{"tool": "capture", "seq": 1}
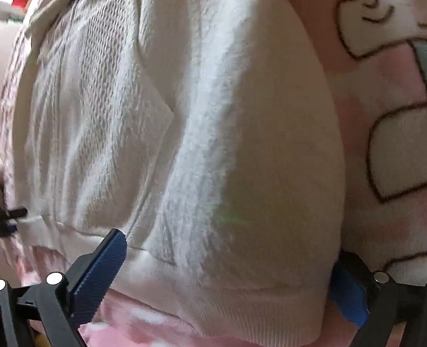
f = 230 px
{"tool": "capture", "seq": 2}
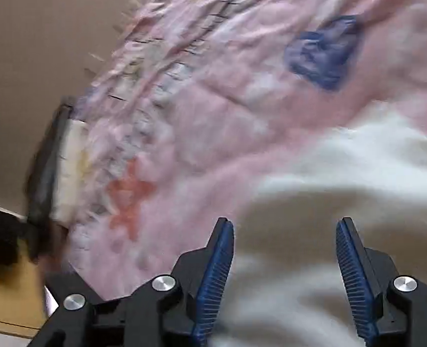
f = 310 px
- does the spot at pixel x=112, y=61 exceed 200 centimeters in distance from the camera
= no
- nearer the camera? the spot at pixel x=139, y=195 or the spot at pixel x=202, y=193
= spot at pixel x=202, y=193
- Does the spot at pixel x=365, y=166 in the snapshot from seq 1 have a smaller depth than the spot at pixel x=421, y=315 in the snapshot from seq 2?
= no
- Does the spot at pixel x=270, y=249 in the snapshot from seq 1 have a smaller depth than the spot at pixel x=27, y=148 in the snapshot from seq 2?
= yes
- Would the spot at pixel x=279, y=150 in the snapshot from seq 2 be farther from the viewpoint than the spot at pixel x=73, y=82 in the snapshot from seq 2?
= no
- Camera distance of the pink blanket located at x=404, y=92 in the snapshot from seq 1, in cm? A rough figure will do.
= 7
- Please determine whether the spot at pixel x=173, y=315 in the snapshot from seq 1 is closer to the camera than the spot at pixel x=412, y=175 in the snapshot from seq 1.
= no
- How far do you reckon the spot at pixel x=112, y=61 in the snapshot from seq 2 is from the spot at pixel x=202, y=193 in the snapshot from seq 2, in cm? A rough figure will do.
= 61
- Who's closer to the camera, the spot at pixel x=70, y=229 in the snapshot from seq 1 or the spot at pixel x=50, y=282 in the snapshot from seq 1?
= spot at pixel x=50, y=282 in the snapshot from seq 1
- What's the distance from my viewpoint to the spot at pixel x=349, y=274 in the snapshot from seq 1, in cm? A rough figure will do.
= 7
